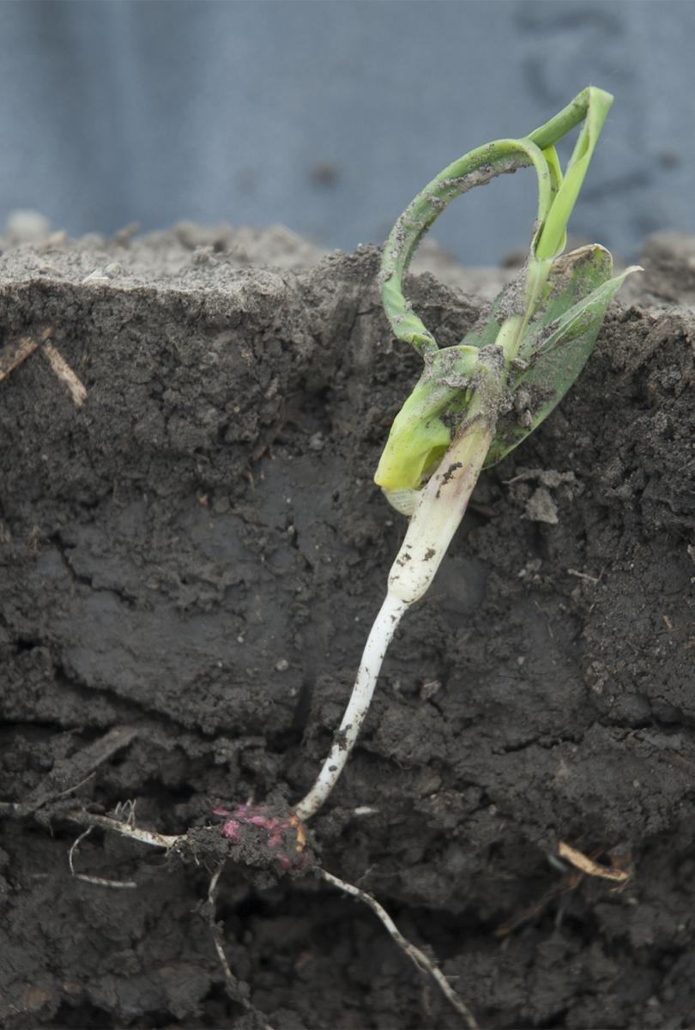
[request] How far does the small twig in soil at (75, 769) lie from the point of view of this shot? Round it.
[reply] Around 0.14 m.
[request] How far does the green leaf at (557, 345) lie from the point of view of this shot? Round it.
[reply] Around 0.13 m.
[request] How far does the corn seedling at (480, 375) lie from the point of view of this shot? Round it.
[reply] Around 0.13 m.
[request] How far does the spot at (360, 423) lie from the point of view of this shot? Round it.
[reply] Around 0.14 m.
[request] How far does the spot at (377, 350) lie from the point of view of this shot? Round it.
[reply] Around 0.14 m.
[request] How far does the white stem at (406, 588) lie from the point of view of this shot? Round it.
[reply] Around 0.13 m.
